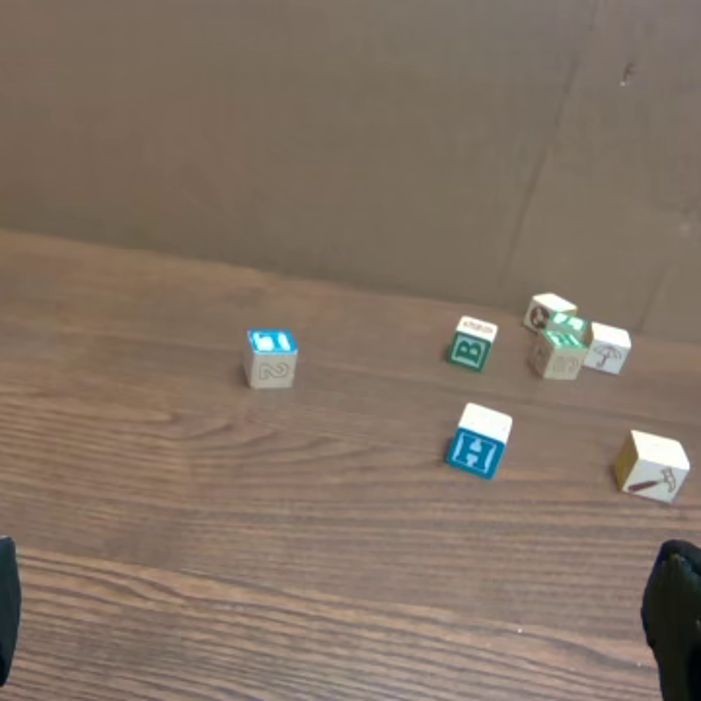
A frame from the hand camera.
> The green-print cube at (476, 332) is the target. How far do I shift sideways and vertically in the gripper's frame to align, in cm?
Right: 13.4 cm, down: 13.6 cm
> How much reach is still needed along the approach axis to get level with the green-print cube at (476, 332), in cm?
39.1 cm
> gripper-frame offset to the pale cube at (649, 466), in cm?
Right: 21.0 cm, down: 16.1 cm, forward: 24.7 cm
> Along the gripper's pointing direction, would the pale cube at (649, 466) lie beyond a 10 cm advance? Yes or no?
Yes
